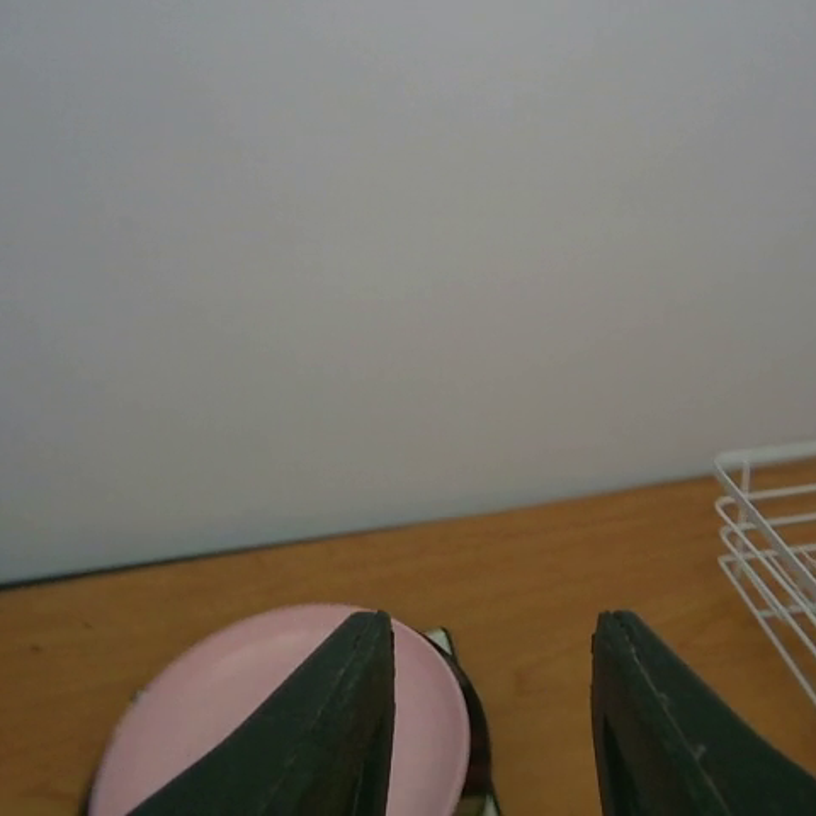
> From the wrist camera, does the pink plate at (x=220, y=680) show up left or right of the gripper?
From what I can see, left.
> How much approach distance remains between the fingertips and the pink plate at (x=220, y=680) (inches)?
Close to 9.4 inches.
